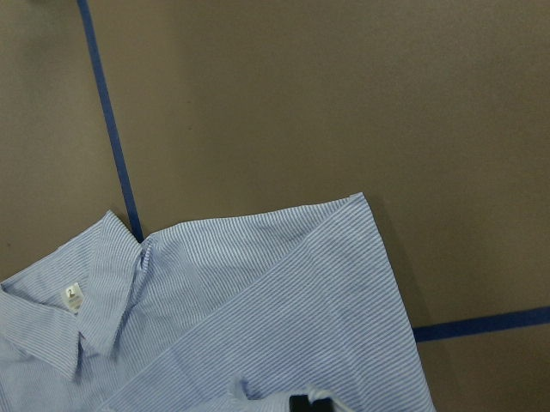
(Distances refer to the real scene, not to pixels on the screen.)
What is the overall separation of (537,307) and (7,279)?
1.483ft

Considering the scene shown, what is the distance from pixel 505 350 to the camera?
0.24 meters

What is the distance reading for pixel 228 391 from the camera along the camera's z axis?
299 millimetres

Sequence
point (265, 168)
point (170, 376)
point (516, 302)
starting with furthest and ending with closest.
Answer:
1. point (170, 376)
2. point (265, 168)
3. point (516, 302)

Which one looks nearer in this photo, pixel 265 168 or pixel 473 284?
pixel 473 284

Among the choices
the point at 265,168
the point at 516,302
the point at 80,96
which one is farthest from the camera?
the point at 80,96

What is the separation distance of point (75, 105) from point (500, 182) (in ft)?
1.14

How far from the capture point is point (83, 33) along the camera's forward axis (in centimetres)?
35.5

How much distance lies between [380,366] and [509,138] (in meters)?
0.17

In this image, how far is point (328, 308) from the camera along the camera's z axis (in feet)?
0.90

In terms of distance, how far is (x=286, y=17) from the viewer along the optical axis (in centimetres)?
28.7

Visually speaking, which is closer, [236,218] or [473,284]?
[473,284]

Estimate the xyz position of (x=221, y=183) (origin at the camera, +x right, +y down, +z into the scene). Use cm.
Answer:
(-4.2, -1.7, 30.8)

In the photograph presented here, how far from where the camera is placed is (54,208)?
37.0 centimetres

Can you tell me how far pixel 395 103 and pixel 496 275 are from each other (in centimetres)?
12.4

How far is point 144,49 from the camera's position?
0.33 meters

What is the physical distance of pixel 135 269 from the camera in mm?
332

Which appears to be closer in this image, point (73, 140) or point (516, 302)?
point (516, 302)

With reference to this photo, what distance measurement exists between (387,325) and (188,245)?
158 millimetres

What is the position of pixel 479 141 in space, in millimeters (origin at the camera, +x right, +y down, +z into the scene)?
(124, -39, 243)

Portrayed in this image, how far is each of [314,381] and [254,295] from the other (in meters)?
0.07

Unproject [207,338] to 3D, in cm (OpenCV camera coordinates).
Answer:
(-5.3, 10.4, 31.0)

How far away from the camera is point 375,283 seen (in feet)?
0.87
